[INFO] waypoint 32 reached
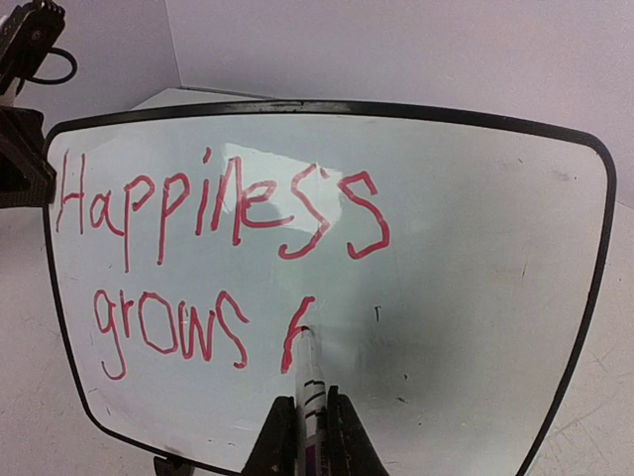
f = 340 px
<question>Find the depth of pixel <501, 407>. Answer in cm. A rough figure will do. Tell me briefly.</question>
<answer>The distance between the lens and pixel <501, 407> is 14cm.</answer>
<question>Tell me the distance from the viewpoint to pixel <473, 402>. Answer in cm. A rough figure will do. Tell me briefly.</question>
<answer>The estimated depth of pixel <473, 402> from the camera is 14cm.</answer>
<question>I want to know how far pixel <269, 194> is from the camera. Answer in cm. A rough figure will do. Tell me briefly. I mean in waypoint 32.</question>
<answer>The distance between the lens and pixel <269, 194> is 14cm.</answer>
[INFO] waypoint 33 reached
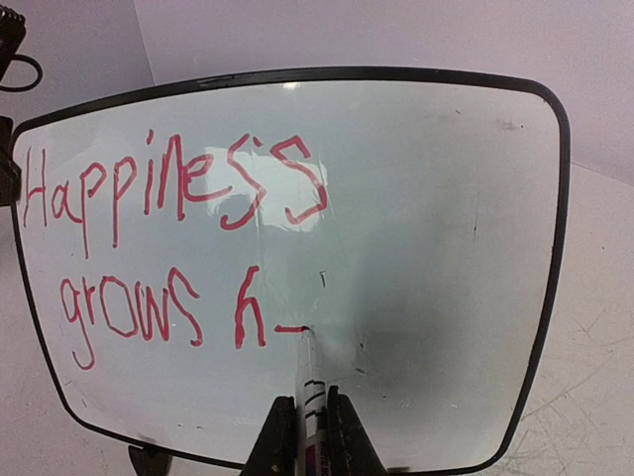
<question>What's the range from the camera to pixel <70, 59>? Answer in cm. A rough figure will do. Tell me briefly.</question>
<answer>The camera is separated from pixel <70, 59> by 51cm.</answer>
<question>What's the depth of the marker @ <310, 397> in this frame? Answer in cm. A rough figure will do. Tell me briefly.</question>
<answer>The marker @ <310, 397> lies at roughly 9cm from the camera.</answer>
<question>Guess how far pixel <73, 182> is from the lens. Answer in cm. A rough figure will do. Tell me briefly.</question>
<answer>Measured from the camera, pixel <73, 182> is 14cm away.</answer>
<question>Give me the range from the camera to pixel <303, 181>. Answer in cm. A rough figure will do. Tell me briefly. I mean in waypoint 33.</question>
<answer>Pixel <303, 181> appears at a camera distance of 13cm.</answer>
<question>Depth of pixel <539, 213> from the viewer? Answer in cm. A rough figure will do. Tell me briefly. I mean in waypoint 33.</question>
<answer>Looking through the camera, pixel <539, 213> is about 12cm away.</answer>
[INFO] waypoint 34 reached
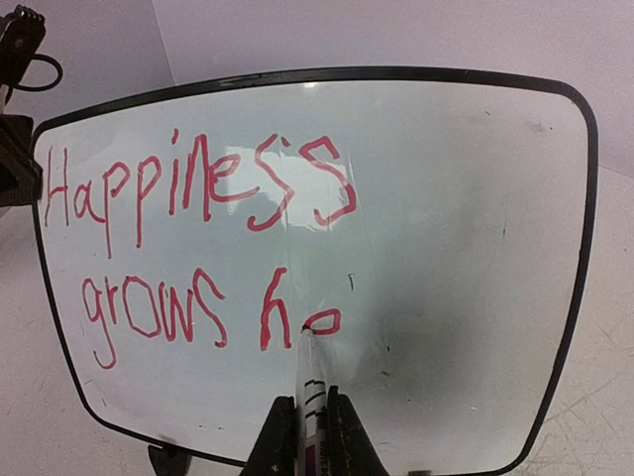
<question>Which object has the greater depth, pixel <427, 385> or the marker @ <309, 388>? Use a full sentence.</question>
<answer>Between pixel <427, 385> and the marker @ <309, 388>, the greater distance from the camera belongs to pixel <427, 385>.</answer>
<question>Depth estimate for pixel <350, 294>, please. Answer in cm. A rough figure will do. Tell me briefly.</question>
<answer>The depth of pixel <350, 294> is 14cm.</answer>
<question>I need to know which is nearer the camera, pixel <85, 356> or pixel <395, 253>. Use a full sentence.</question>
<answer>Of pixel <85, 356> and pixel <395, 253>, the lower depth value goes to pixel <395, 253>.</answer>
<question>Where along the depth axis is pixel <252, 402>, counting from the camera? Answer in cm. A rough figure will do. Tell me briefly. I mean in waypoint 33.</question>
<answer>Pixel <252, 402> is at a depth of 16cm.</answer>
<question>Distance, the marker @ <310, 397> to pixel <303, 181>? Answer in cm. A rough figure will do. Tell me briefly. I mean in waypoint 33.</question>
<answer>The distance separating the marker @ <310, 397> and pixel <303, 181> is roughly 8cm.</answer>
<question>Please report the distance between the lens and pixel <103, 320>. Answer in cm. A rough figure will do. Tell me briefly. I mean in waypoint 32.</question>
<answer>The distance from the camera to pixel <103, 320> is 17cm.</answer>
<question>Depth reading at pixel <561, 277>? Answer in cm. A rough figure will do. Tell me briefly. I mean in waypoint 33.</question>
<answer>The camera depth at pixel <561, 277> is 28cm.</answer>
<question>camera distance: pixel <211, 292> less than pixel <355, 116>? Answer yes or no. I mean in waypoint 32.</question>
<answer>No.</answer>
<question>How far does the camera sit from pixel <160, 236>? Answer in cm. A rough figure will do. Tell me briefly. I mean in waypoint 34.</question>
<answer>Pixel <160, 236> appears at a camera distance of 15cm.</answer>
